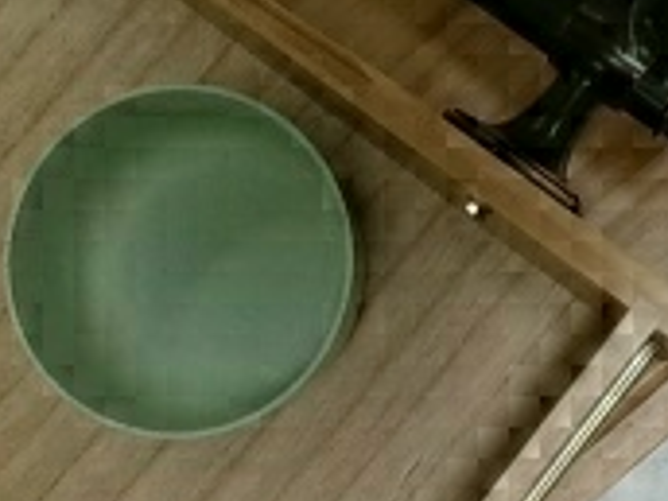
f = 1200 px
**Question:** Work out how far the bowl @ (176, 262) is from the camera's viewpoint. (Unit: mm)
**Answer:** Looks like 424 mm.

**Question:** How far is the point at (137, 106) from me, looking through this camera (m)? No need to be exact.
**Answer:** 0.39 m or so.

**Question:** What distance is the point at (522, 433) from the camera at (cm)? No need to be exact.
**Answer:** The point at (522, 433) sits about 41 cm away.

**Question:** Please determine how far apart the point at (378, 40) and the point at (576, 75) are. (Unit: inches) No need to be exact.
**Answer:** 4 in or so.

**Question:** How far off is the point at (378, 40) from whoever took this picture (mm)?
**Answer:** Approximately 441 mm.

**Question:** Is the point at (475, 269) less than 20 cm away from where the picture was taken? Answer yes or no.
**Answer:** No.

